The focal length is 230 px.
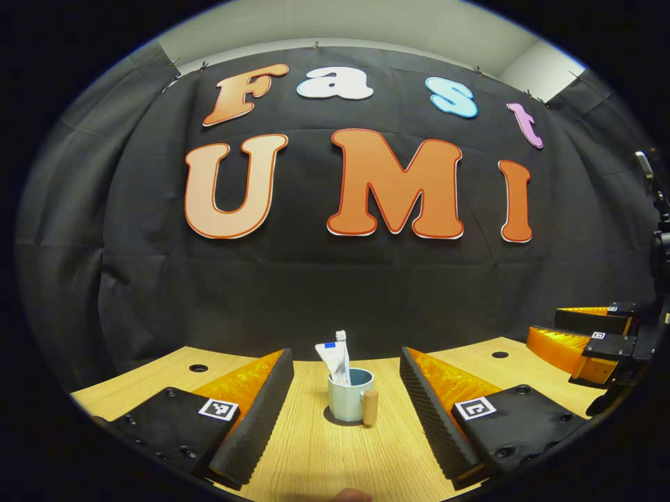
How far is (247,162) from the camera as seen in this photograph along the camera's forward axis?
1.481ft

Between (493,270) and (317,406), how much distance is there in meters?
0.544

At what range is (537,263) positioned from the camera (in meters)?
0.463

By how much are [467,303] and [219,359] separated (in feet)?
2.096

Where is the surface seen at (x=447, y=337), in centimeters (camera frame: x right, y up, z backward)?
(28.5, -25.0, -48.0)

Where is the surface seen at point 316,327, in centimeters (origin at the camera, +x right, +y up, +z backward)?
(-4.2, -19.1, -46.6)

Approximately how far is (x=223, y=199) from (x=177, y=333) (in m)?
0.413

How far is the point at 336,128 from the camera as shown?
0.450 m

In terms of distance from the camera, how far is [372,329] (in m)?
0.470

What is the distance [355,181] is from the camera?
0.450m

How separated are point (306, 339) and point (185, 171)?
0.575m

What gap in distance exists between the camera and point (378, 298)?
18.49 inches

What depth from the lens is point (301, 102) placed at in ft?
1.468

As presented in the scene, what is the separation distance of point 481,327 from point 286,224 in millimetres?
589

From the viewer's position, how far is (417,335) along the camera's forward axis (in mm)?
475

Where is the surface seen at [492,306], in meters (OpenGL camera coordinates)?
(0.430, -0.171, -0.484)

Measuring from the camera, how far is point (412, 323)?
0.473 metres

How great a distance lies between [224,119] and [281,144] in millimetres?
217
